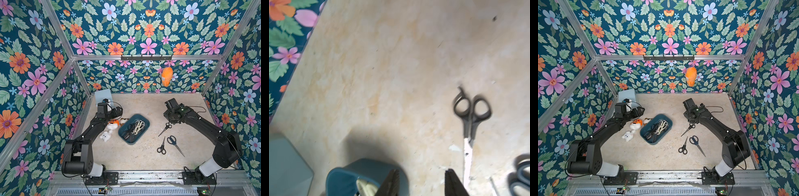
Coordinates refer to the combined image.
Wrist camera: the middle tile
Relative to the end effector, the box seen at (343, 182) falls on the left.
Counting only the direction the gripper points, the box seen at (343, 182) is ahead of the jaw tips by 12.0 centimetres.
